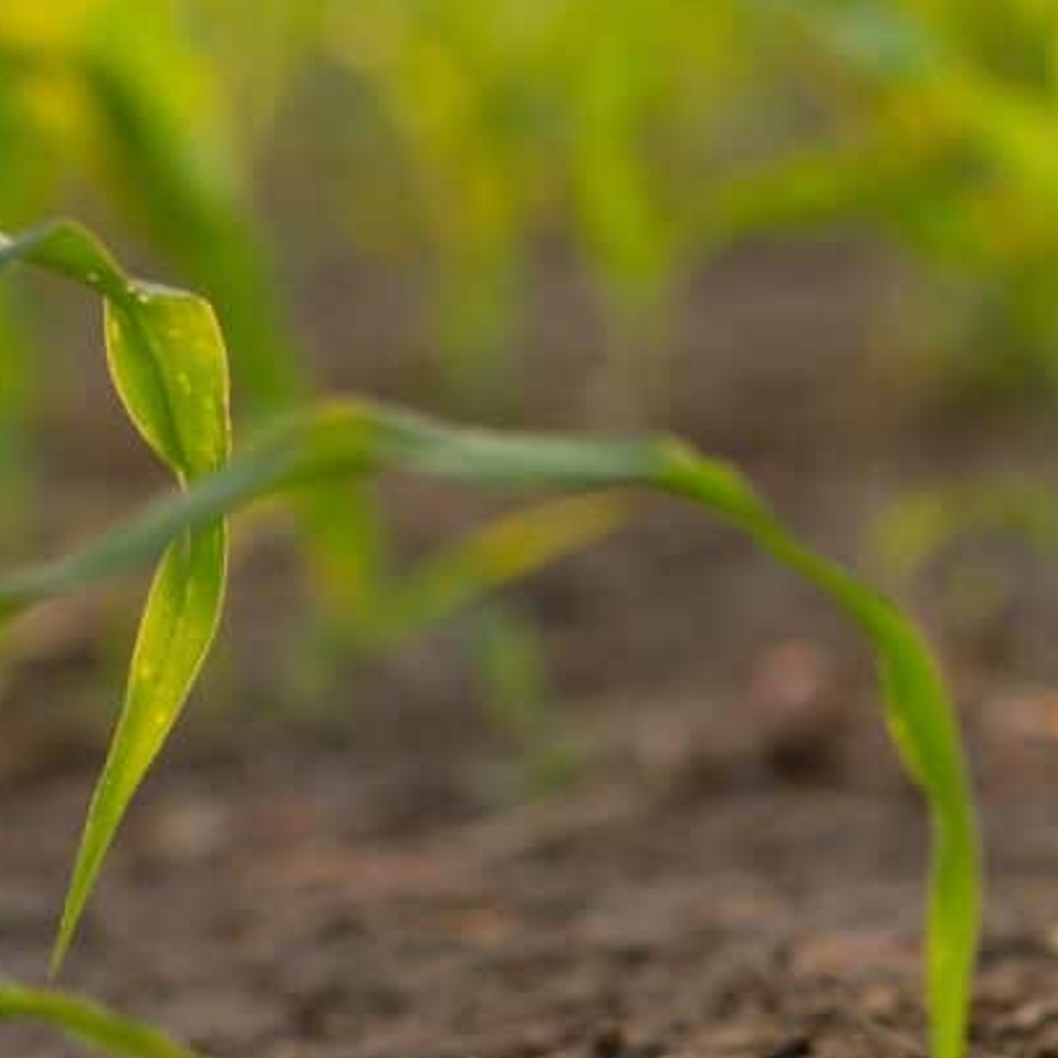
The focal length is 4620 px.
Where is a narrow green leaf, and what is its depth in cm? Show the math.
Position in the image: (165, 420)
Endpoints: (27, 233), (69, 949)
Apparent span = √((69 - 27)² + (949 - 233)²) = 717 px
True span ≈ 9.5 cm
Distance = focal length × true span / apparent span = 4620 × 9.5 / 717 = 61.2 cm
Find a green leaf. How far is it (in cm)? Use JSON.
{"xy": [423, 457], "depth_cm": 52.0}
